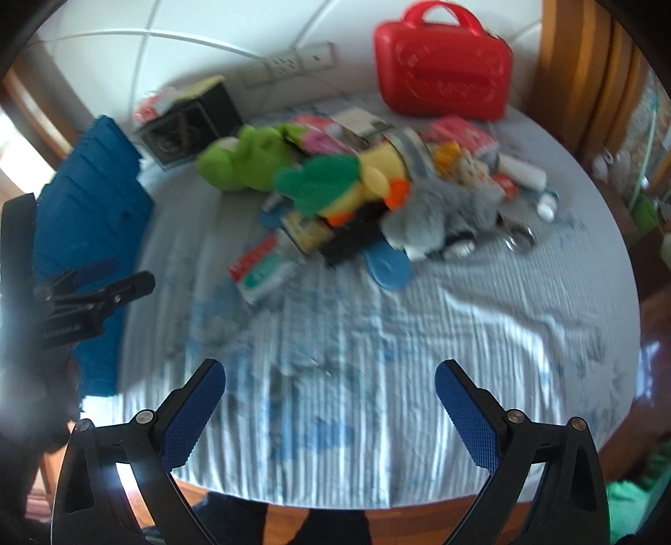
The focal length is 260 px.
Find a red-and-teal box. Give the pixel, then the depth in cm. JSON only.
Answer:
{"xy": [264, 268], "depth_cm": 36.4}

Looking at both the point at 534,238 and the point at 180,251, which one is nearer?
the point at 534,238

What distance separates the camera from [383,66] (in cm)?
37.2

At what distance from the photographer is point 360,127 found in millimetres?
429

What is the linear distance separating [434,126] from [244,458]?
2.032 ft

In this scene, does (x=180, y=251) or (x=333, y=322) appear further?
(x=180, y=251)

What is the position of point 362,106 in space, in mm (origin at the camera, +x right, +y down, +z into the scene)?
(76, -437, 519)

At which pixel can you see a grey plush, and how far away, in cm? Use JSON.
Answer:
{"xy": [436, 214], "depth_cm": 27.3}

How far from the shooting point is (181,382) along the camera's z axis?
1.073 ft

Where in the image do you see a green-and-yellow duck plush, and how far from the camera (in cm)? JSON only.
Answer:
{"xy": [335, 184], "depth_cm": 31.0}

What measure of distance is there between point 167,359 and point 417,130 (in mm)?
631

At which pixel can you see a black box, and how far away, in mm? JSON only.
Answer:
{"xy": [188, 125], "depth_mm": 464}

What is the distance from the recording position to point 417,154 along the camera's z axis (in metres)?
0.312

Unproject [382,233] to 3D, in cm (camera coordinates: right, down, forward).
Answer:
(6.7, -6.7, 33.0)

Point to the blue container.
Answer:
(92, 218)

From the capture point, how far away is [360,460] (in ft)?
0.763

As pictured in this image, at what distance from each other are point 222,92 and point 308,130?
0.378 m

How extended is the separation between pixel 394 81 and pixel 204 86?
1.433 feet

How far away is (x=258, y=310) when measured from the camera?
34.6 centimetres

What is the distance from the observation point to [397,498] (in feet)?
0.664

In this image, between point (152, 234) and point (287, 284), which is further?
point (152, 234)

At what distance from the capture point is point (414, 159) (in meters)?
0.315

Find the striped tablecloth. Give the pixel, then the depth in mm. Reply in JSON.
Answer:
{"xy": [377, 335], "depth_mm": 292}
